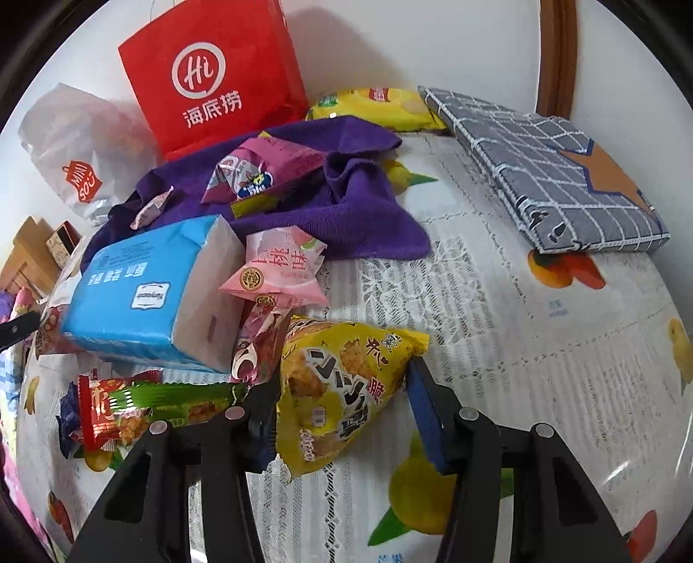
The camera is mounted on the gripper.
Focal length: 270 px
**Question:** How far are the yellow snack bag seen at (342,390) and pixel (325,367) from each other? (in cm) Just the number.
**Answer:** 1.1

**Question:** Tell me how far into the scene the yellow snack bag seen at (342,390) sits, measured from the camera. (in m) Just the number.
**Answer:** 0.090

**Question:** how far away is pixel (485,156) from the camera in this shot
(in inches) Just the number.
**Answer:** 7.4

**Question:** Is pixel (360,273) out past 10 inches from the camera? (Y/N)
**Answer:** N

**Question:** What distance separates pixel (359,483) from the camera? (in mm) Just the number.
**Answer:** 102

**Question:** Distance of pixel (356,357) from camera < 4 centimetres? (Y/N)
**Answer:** N

